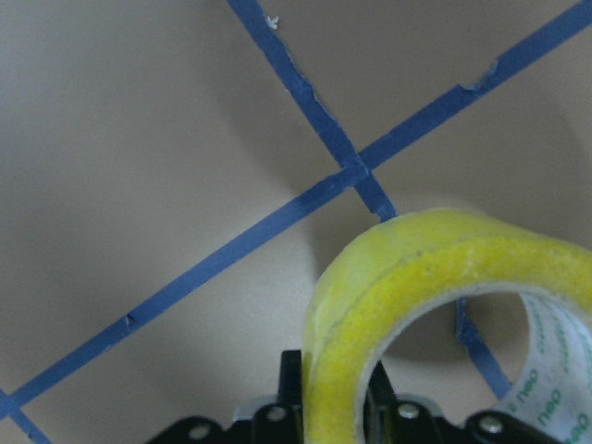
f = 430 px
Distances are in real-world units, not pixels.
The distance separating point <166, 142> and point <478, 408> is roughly 20.2 cm.
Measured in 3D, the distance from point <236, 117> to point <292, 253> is 6.8 cm.
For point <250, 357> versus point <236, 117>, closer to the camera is point <236, 117>.
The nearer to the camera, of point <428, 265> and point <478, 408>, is point <428, 265>.
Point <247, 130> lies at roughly 19.0 cm from the camera.
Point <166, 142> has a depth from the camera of 19.5 cm.
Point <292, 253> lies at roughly 20.5 cm from the camera.
